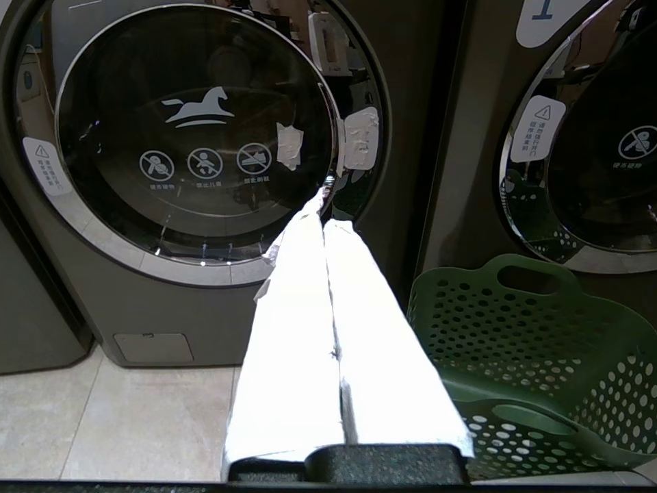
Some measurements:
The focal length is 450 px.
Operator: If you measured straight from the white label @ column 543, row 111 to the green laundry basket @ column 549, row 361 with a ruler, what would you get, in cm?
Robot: approximately 51.1 centimetres
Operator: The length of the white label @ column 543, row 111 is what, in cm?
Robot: approximately 9.2 centimetres
